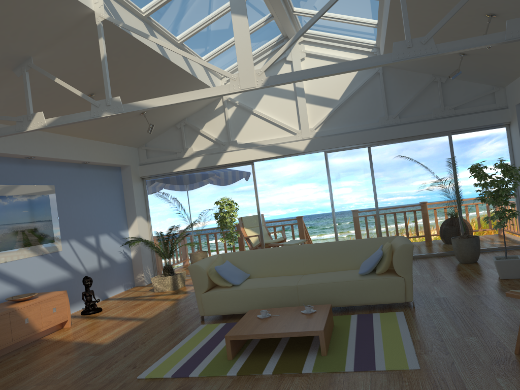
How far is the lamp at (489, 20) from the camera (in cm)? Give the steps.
Edge pixels: (492, 13), (486, 48)
Physical span ≈ 37.3 cm
Span in pixels = √((492 - 486)² + (48 - 13)²) = 36 px
Focal length ≈ 450 px
Distance from the camera = focal length · physical span / span in pixels = 450 · 37.3 / 36 = 466.2 cm
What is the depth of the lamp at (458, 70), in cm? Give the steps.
Edge pixels: (464, 53), (451, 80)
Physical span ≈ 40.4 cm
Span in pixels = √((464 - 451)² + (80 - 53)²) = 30 px
Distance from the camera = focal length · physical span / span in pixels = 450 · 40.4 / 30 = 606.0 cm
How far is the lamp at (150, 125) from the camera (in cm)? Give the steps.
Edge pixels: (143, 112), (151, 133)
Physical span ≈ 36.5 cm
Span in pixels = √((151 - 143)² + (133 - 112)²) = 22 px
Distance from the camera = focal length · physical span / span in pixels = 450 · 36.5 / 22 = 746.6 cm
